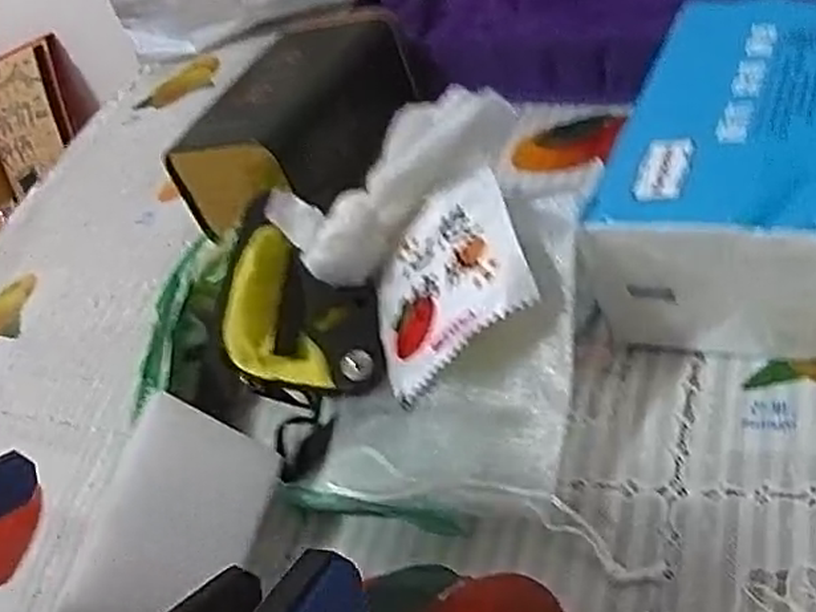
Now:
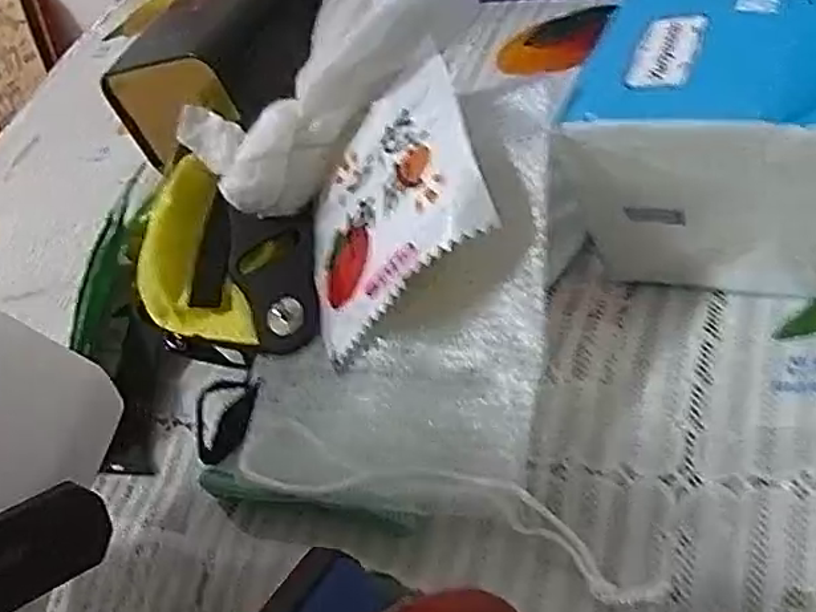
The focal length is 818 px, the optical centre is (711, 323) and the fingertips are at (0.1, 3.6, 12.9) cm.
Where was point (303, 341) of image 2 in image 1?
[371, 385]
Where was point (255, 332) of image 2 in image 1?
[330, 377]
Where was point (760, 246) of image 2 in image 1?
[731, 318]
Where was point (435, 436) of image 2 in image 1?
[485, 457]
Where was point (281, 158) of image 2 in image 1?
[355, 239]
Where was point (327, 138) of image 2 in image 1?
[391, 224]
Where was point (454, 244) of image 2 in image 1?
[507, 313]
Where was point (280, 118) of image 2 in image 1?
[354, 207]
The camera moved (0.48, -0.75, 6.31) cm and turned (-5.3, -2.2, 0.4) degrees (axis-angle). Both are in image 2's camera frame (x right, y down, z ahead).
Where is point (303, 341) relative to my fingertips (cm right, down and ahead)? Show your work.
Same point in image 1: (371, 385)
Lens distortion: too large to triangulate
Depth ≈ 19.0 cm
Right of the camera ≈ -10.4 cm
Down from the camera ≈ 0.5 cm
Offset = (right, down, depth) − fingertips = (-10.4, 0.5, 19.0) − (0.1, 3.6, 12.9) = (-10.5, -3.1, 6.1) cm
Between the fingers? no
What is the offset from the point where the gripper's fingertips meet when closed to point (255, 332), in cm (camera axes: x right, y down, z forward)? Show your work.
Same point in image 1: (330, 377)
Lens distortion: too large to triangulate
Depth ≈ 19.4 cm
Right of the camera ≈ -12.2 cm
Down from the camera ≈ 0.2 cm
Offset = (right, down, depth) − fingertips = (-12.2, 0.2, 19.4) − (0.1, 3.6, 12.9) = (-12.3, -3.4, 6.5) cm
Between the fingers? no
